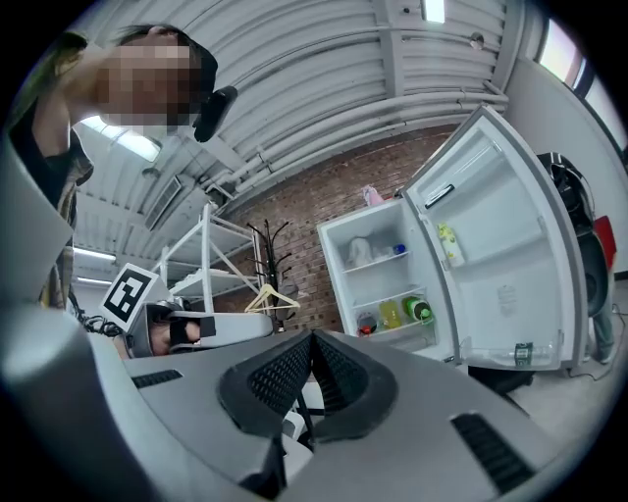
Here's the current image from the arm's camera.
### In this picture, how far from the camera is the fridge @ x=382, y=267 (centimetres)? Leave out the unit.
102.2

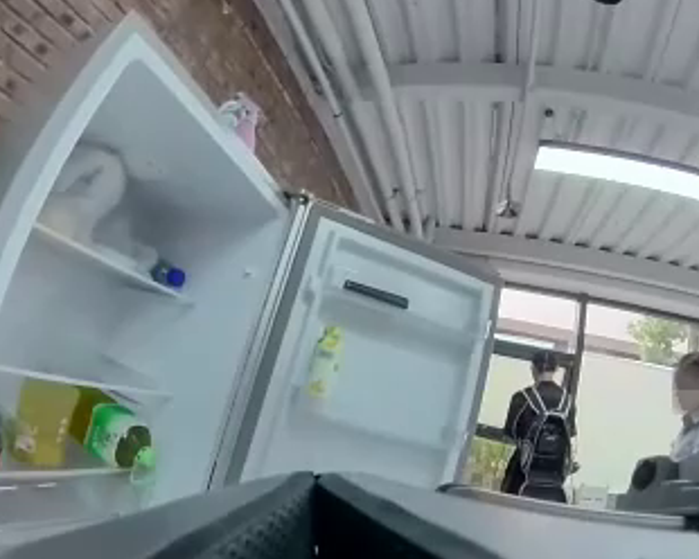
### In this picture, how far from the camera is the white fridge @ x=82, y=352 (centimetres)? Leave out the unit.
68.0

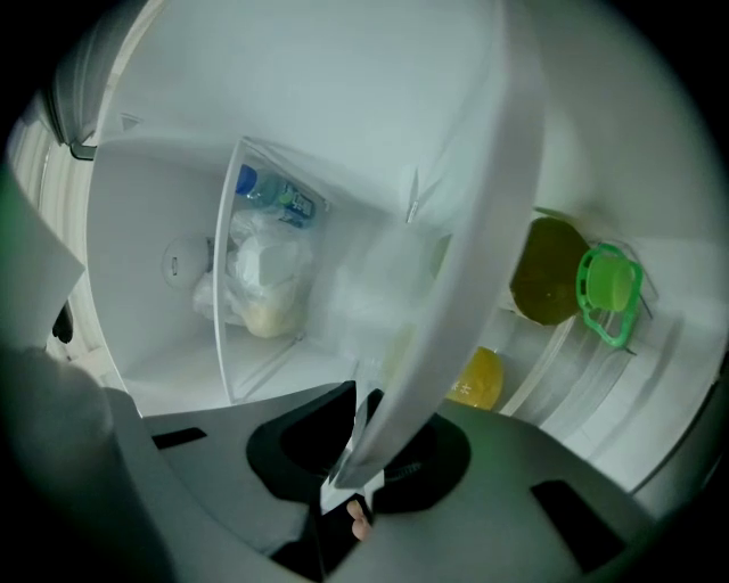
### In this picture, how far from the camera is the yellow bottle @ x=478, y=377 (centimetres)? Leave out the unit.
16.3

